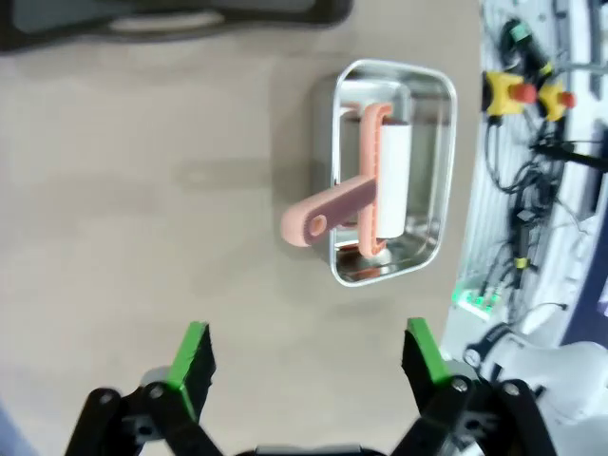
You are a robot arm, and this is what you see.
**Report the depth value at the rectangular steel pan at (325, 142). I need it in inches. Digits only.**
10.0

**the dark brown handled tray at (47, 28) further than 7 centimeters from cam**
yes

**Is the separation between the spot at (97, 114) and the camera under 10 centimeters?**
no

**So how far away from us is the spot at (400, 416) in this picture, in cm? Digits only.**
53.1

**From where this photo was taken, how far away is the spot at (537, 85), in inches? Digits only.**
24.0

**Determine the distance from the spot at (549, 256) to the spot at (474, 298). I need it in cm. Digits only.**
34.9

